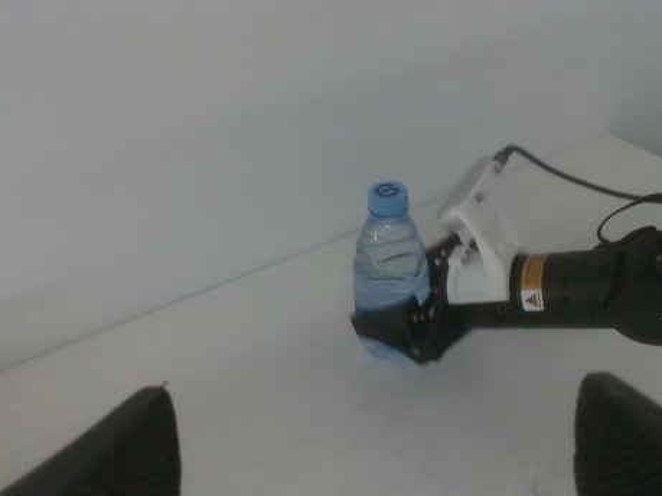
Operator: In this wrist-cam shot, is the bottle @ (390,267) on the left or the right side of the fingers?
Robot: right
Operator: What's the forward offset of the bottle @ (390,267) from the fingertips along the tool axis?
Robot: 38.1 cm
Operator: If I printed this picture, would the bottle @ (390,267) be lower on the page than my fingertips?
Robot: no
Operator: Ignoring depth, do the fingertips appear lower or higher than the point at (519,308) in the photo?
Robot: lower
